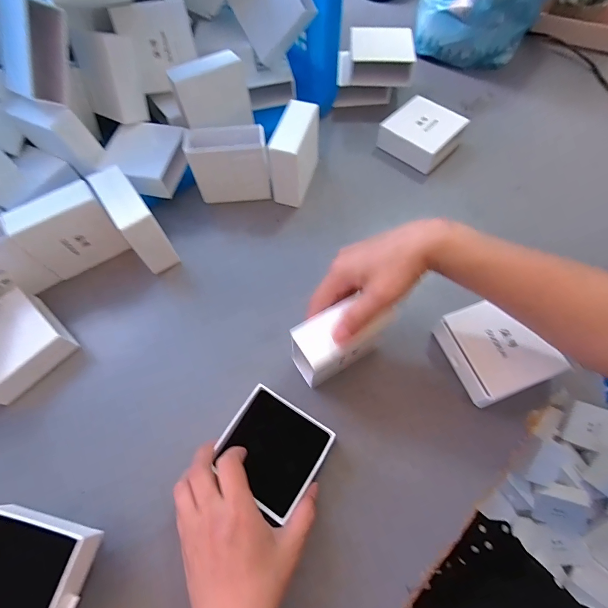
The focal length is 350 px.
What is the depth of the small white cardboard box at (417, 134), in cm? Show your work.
Edge pixels: (388, 117), (454, 150)
Real size ≈ 10.8 cm
Size in pixels = √((454 − 388)² + (150 − 117)²) = 74 px
Depth = focal length × real size / size in pixels = 350 × 10.8 / 74 = 51.1 cm
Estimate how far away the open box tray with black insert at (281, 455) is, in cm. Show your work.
Edge pixels: (326, 426), (265, 519)
Real size ≈ 10.6 cm
Size in pixels = √((326 − 265)² + (519 − 426)²) = 111 px
Depth = focal length × real size / size in pixels = 350 × 10.6 / 111 = 33.4 cm
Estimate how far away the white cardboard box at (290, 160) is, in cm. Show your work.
Edge pixels: (294, 100), (291, 206)
Real size ≈ 14.0 cm
Size in pixels = √((294 − 291)² + (206 − 100)²) = 106 px
Depth = focal length × real size / size in pixels = 350 × 14.0 / 106 = 46.2 cm
